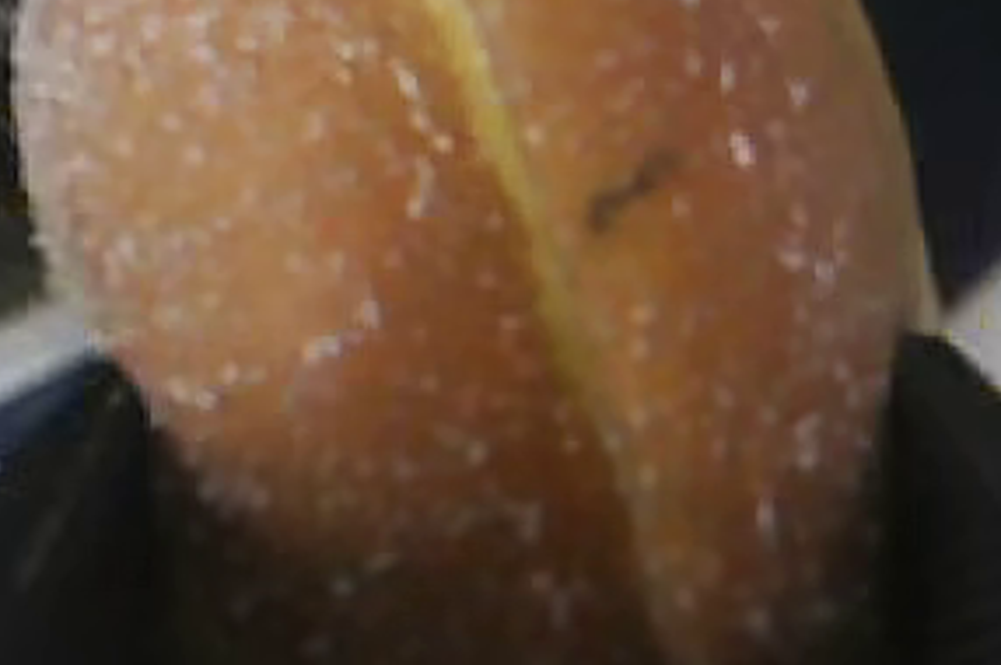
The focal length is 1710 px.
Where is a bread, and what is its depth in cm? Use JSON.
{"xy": [481, 236], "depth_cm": 9.4}
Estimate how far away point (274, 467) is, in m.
0.099
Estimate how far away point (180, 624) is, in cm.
10.5
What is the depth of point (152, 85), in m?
0.100
